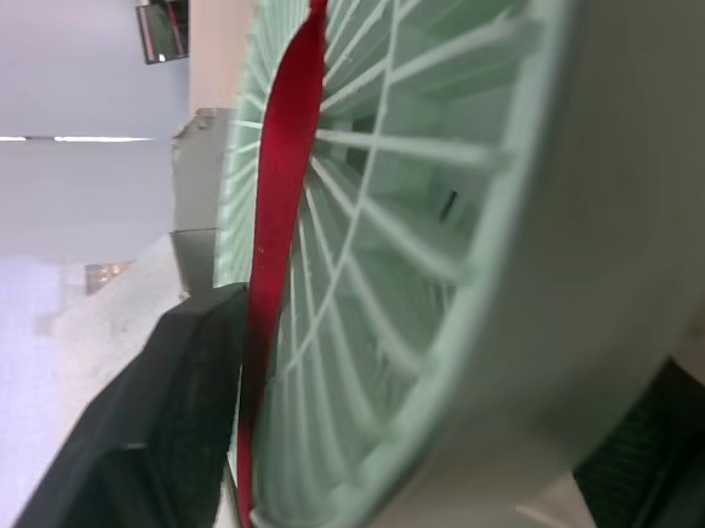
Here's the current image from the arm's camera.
Prompt: the point at (325, 432) vs the point at (177, 168), which is further away
Tell me briefly.
Response: The point at (177, 168), I'd say.

Prompt: is the point at (595, 158) more distant from the lens than the point at (259, 436)
Answer yes or no.
Response: no

Prompt: I'd like the distance from the camera to the point at (193, 167). Give it in cm. Tell me briefly.
Response: It's roughly 22.7 cm from the lens.

Prompt: Find the depth of the point at (378, 242). Give it in cm. Tell me briefly.
Response: Its depth is about 6.3 cm.

